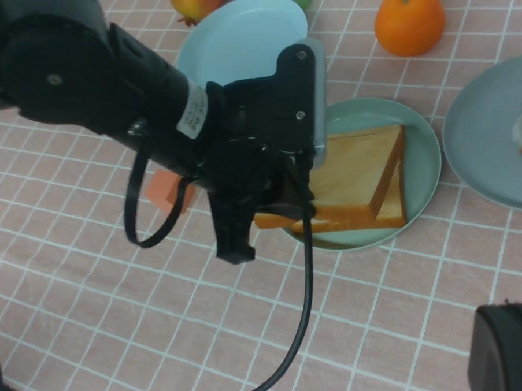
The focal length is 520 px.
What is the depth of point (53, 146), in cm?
75.8
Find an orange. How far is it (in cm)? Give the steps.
Pixel: (410, 19)
Edge pixels: (374, 28), (443, 28)
Size in the image = 443 - 374 = 69 px
True size ~ 7.5 cm
Distance = focal length * true size / size in the image = 520 * 7.5 / 69 = 56.5 cm
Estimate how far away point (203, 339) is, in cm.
52.5
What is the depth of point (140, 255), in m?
0.605
